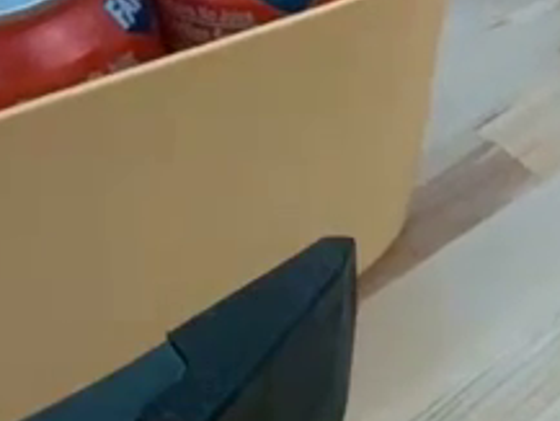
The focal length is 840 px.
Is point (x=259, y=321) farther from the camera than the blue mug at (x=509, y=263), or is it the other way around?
Not visible.
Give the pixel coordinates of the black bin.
Not in frame.
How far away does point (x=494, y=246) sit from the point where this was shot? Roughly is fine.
Around 0.29 m.
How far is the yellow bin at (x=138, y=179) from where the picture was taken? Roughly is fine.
Around 0.22 m.
